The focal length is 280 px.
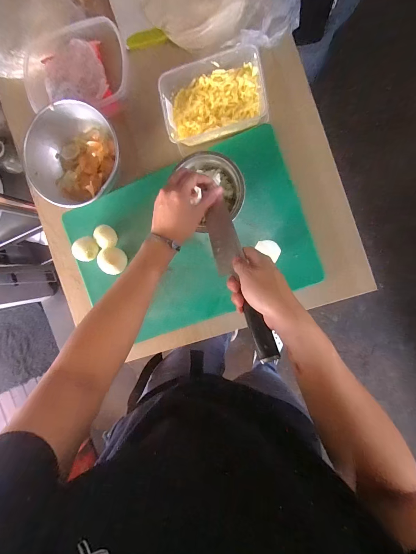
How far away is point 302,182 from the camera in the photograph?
1.708 feet

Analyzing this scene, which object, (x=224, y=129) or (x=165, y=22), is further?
(x=165, y=22)

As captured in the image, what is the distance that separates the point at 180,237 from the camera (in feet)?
1.390

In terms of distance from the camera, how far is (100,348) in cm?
35.8

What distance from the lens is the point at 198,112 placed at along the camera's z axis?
502 mm

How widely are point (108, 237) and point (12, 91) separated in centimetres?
41.7

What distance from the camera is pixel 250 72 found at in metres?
0.477

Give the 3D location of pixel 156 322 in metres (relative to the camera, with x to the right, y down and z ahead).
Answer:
(-0.099, 0.089, 0.539)

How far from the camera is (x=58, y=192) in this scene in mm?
560

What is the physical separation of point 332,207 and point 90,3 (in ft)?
2.102

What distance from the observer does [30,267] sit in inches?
49.20

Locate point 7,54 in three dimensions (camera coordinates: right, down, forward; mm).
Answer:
(-404, -449, 562)

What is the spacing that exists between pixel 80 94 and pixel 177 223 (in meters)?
0.361

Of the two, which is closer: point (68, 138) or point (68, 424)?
point (68, 424)

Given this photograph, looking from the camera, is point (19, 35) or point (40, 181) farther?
point (19, 35)

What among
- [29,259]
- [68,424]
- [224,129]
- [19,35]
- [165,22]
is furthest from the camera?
[29,259]

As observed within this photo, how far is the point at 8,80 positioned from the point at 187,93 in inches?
16.08

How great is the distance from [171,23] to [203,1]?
0.071m

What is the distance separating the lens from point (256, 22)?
1.593ft

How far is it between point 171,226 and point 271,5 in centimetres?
42.0

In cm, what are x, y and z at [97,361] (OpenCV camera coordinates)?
(-14.0, 10.8, 35.4)

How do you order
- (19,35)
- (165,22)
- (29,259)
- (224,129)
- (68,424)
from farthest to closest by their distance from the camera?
(29,259) → (19,35) → (165,22) → (224,129) → (68,424)

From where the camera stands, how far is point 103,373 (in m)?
0.360
